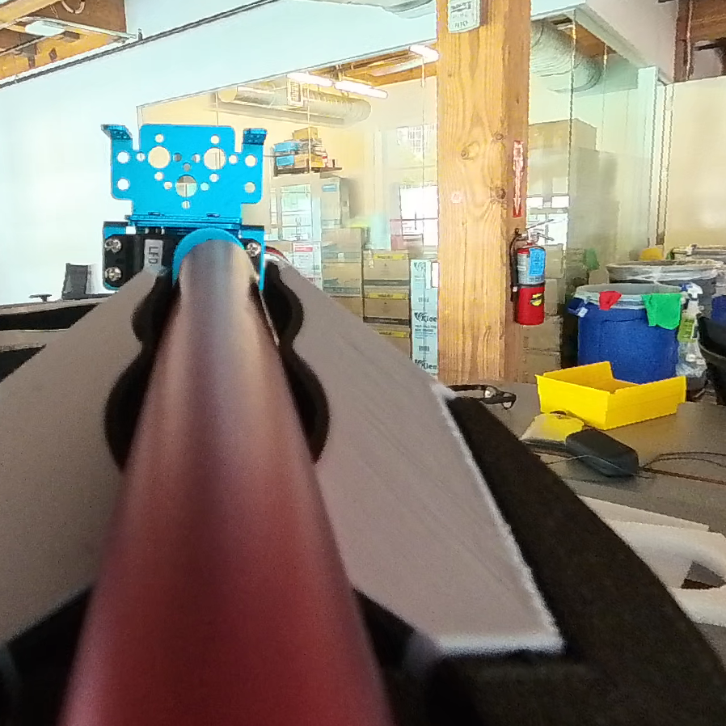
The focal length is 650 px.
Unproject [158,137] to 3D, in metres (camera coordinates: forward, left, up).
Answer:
(0.232, 0.077, 0.086)

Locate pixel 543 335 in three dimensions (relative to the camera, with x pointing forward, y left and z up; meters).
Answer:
(4.245, -1.030, 0.192)

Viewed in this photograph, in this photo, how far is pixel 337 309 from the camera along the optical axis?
0.382ft

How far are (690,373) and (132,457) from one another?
4.657 metres

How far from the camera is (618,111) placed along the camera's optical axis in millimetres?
5140

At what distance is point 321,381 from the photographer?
9.9 centimetres

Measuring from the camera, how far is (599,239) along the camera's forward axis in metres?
4.863

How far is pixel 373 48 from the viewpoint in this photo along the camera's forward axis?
432.3 cm

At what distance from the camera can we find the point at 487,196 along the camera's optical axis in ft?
8.951

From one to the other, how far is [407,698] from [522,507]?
0.096 feet

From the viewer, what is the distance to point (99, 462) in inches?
3.10

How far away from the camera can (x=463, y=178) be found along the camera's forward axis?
108.53 inches

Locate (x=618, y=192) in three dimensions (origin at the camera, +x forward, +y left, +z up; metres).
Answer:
(5.264, -1.802, 1.288)

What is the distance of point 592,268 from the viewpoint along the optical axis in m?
4.786
